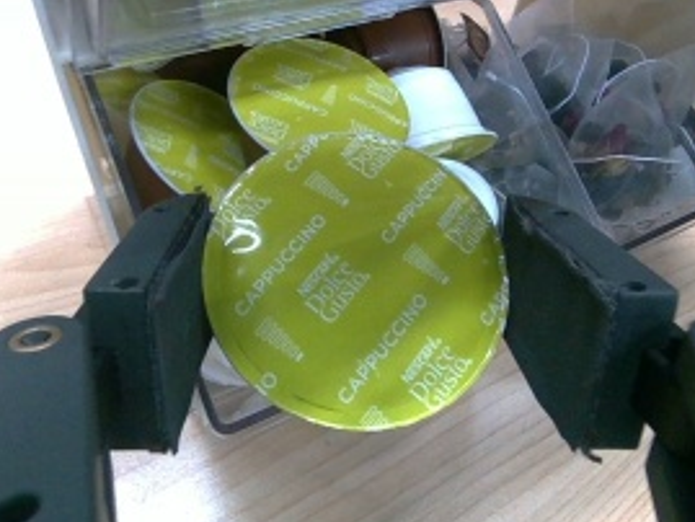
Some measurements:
depth from camera for the green-lidded cappuccino capsule @ 355,298
I need it in inches. 3.4
How far are the spot at 40,474 and the spot at 89,135 from each other (inches)? 4.0
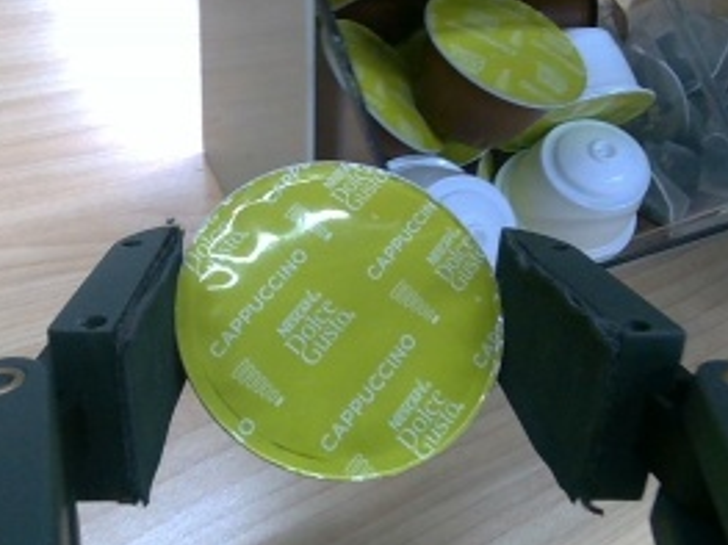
depth from camera for the green-lidded cappuccino capsule @ 339,322
I need it in inches. 3.4
How far are the spot at 721,242 and the green-lidded cappuccino capsule @ 339,322 from each other (inches)? 11.3
